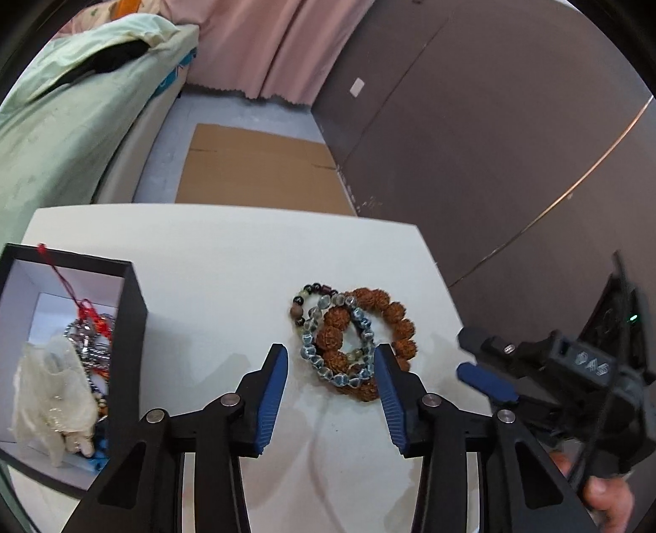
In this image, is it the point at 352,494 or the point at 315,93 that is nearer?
the point at 352,494

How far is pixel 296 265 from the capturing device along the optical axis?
213 millimetres

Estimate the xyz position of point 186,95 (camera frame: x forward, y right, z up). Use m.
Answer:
(1.084, -0.806, 1.001)

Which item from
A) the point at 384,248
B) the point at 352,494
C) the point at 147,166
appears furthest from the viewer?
the point at 147,166

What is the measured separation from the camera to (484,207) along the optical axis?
1.826 feet

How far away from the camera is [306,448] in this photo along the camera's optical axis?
0.136 m

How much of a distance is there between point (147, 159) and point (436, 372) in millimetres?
1081

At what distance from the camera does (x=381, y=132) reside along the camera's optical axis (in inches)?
35.51

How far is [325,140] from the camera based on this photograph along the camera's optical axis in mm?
1298

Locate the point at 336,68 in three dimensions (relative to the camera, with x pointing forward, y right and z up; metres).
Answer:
(1.202, 0.047, 1.172)

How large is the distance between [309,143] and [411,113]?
1.989 feet

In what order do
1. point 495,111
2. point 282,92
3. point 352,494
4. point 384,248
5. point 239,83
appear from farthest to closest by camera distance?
point 282,92 → point 239,83 → point 495,111 → point 384,248 → point 352,494

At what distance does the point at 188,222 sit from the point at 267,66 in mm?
1376

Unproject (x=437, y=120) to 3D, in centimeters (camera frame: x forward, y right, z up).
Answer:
(67.0, 33.8, 46.3)

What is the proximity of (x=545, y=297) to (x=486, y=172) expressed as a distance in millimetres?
341

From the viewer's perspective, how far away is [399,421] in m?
0.070

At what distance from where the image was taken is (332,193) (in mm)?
1051

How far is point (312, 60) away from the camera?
1094 mm

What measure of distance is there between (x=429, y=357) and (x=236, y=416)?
198 millimetres

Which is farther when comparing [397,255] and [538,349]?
[397,255]

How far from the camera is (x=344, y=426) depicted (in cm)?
15.4

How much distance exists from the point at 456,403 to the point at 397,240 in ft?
0.611
